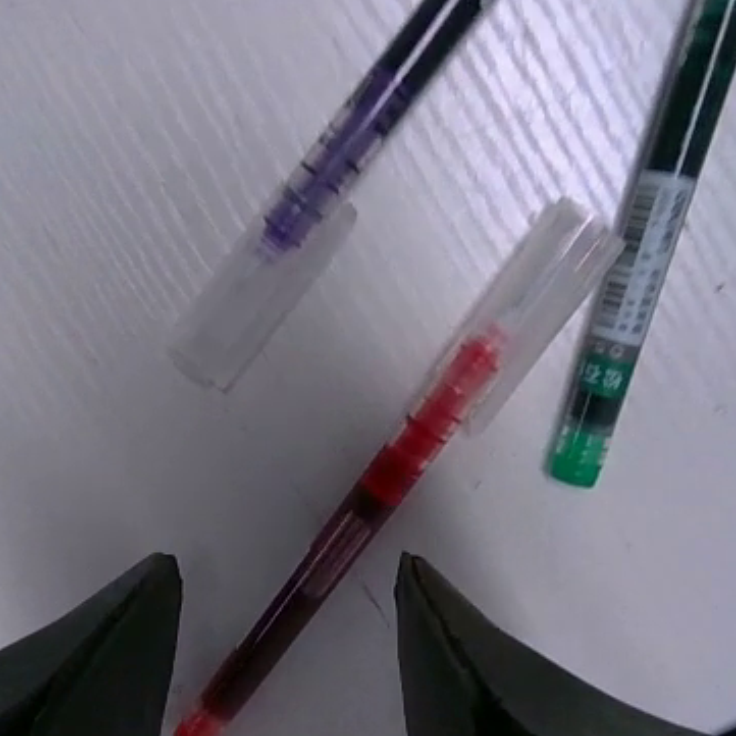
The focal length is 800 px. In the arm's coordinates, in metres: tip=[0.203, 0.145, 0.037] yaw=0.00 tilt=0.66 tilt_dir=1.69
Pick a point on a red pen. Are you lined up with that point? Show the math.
Red pen: pixel (341, 545)
Spot straight below the gripper: (301, 535)
Gap right in the image ≈ 0.009 m
Gap up in the image ≈ -0.001 m
Image right, in the arm's axes = (cos(yaw), sin(yaw)) = (cos(0.00), sin(0.00)) = (1.000, 0.000)
Image up, in the arm's axes = (-sin(yaw), cos(yaw)) = (0.000, 1.000)
Move = gap right · image right + gap up · image up = 0.009 · (1.000, 0.000) + (-0.001) · (0.000, 1.000) = (0.009, -0.001) m
Goal = tip + move = (0.203, 0.145) + (0.009, -0.001) = (0.212, 0.144) m
Length of the move = √(0.009² + (-0.001)²) = 0.009 m
Lined up (within 0.02 m)? 0.009 < 0.02, so yes
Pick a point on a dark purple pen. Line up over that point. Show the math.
Dark purple pen: pixel (351, 127)
Spot straight below the gripper: (301, 535)
Gap right in the image ≈ 0.010 m
Gap up in the image ≈ 0.081 m
Image right, in the arm's axes = (cos(yaw), sin(yaw)) = (cos(0.00), sin(0.00)) = (1.000, 0.000)
Image up, in the arm's axes = (-sin(yaw), cos(yaw)) = (0.000, 1.000)
Move = gap right · image right + gap up · image up = 0.010 · (1.000, 0.000) + 0.081 · (0.000, 1.000) = (0.010, 0.081) m
Goal = tip + move = (0.203, 0.145) + (0.010, 0.081) = (0.213, 0.226) m
Length of the move = √(0.010² + 0.081²) = 0.082 m
Already lined up (within 0.02 m)? 0.082 ≥ 0.02, so no
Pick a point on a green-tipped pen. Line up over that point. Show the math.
Green-tipped pen: pixel (647, 251)
Spot straight below the gripper: (301, 535)
Gap right in the image ≈ 0.064 m
Gap up in the image ≈ 0.059 m
Image right, in the arm's axes = (cos(yaw), sin(yaw)) = (cos(0.00), sin(0.00)) = (1.000, 0.000)
Image up, in the arm's axes = (-sin(yaw), cos(yaw)) = (0.000, 1.000)
Move = gap right · image right + gap up · image up = 0.064 · (1.000, 0.000) + 0.059 · (0.000, 1.000) = (0.064, 0.059) m
Goal = tip + move = (0.203, 0.145) + (0.064, 0.059) = (0.267, 0.204) m
Length of the move = √(0.064² + 0.059²) = 0.087 m
Already lined up (within 0.02 m)? 0.087 ≥ 0.02, so no
